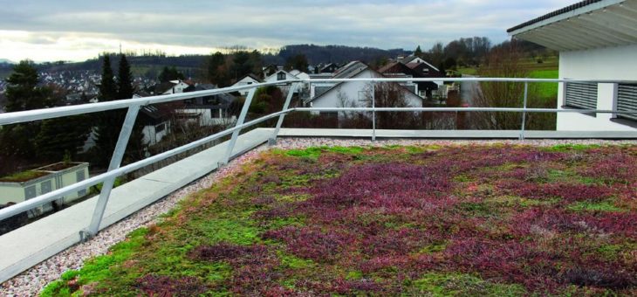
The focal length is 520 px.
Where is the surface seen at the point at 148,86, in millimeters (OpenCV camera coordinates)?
(-19033, -6997, 58812)

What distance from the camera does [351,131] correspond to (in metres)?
8.79

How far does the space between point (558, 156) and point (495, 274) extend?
3993 millimetres

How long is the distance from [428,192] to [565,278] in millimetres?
1986

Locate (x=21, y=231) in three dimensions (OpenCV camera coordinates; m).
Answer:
(-2.14, 0.59, 3.78)

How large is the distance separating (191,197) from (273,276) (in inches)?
85.5

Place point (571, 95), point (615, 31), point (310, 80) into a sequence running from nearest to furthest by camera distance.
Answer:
point (310, 80)
point (615, 31)
point (571, 95)

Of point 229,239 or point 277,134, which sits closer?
point 229,239

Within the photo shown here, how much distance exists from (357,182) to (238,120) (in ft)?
5.88

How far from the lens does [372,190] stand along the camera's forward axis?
4.85 m

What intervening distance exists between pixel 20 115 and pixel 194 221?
171cm

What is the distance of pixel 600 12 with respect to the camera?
10289mm

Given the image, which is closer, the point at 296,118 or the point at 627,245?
the point at 627,245

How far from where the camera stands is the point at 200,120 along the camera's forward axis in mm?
13062

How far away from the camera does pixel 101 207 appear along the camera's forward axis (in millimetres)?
3922

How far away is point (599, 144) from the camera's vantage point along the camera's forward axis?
25.1ft

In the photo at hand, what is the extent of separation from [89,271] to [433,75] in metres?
58.9

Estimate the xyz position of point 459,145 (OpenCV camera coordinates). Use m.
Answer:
(2.06, -0.04, 7.65)

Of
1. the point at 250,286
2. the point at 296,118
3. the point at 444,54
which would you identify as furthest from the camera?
the point at 444,54

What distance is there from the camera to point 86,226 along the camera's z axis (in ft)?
12.9

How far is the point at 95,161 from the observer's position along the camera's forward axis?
730 centimetres

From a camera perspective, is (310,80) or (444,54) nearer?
(310,80)

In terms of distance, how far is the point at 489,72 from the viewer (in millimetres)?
29453
